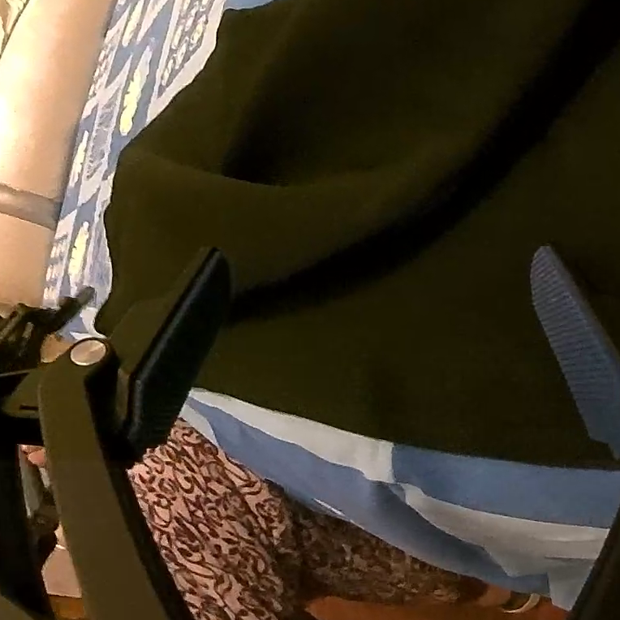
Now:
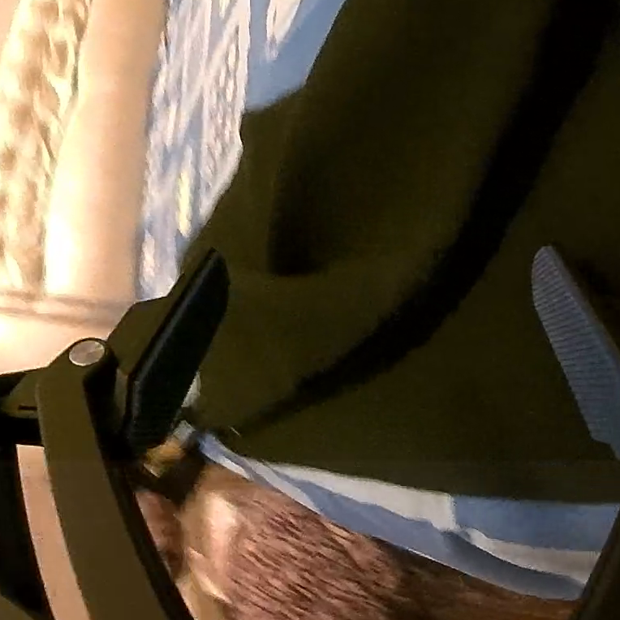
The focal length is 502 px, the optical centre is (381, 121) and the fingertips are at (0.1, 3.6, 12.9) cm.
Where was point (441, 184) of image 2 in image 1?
[453, 104]
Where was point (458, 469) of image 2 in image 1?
[404, 419]
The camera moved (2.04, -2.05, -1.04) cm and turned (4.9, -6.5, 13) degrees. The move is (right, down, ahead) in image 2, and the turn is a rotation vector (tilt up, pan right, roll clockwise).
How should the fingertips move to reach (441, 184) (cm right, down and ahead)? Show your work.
In image 1: (453, 104)
Lens distortion: small
Without the rotation = (453, 104) rotated by (-4.9, 6.5, -13) degrees = (511, 124)
Disparity in x = 511 − 441 = 70 px
Pixels from centre = 511 − 381 = 130 px
Depth = (focal length × move right − pixels from centre × move ahead) / disparity = (502 × 2.04 − 130 × (-1.04)) / 70 = (1024.08 − (-135.2)) / 70 = 1159.28 / 70 = 16.6 cm
Right of the camera = (x − centre x) × depth / focal length = (441 − 381) × 16.6 / 502 = 2.0 cm
Down from the camera = (y − centre y) × depth / focal length = (184 − 121) × 16.6 / 502 = 2.1 cm
Offset = (right, down, depth) − fingertips = (2.0, 2.1, 16.6) − (0.1, 3.6, 12.9) = (1.9, -1.5, 3.7) cm
Would the fingertips close on that exact spot? no
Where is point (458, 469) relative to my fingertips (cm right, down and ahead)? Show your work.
In image 1: (404, 419)
Lens distortion: large, but it has little effect on this depth
Without the rotation = (404, 419) rotated by (-4.9, 6.5, -13) degrees = (541, 466)
Disparity in x = 541 − 458 = 83 px
Pixels from centre = 541 − 381 = 160 px
Depth = (focal length × move right − pixels from centre × move ahead) / disparity = (502 × 2.04 − 160 × (-1.04)) / 83 = (1024.08 − (-166.4)) / 83 = 1190.48 / 83 = 14.3 cm
Right of the camera ≈ 2.7 cm
Down from the camera ≈ 12.2 cm
Offset = (right, down, depth) − fingertips = (2.7, 12.2, 14.3) − (0.1, 3.6, 12.9) = (2.6, 8.6, 1.4) cm
Would the fingertips close on that exact spot? no
